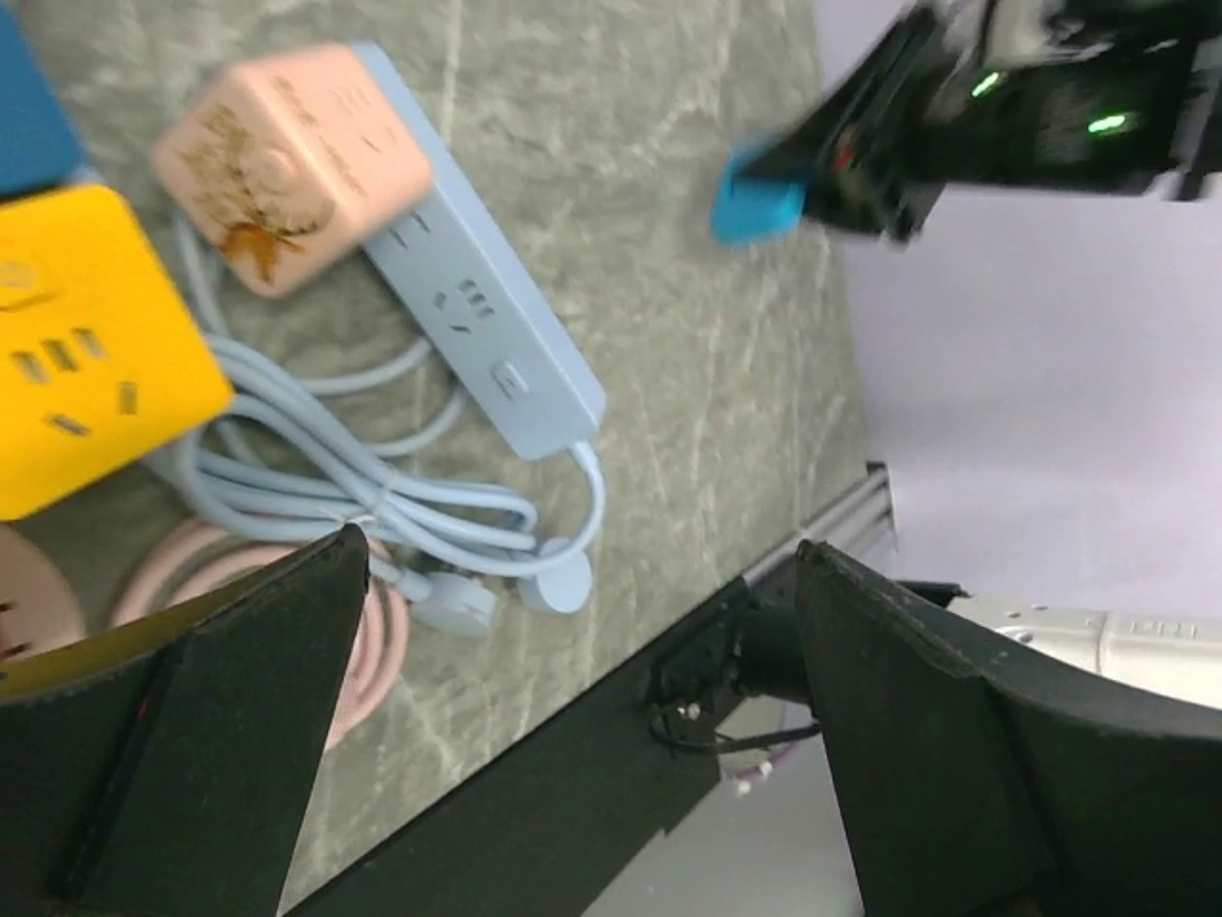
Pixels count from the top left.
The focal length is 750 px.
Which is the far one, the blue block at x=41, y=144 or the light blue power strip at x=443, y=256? the light blue power strip
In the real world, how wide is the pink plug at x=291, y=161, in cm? roughly 7.6 cm
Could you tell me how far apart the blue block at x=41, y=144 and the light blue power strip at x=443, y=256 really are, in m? roughly 0.142 m
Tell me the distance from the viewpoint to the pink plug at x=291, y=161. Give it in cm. roughly 21.8 cm
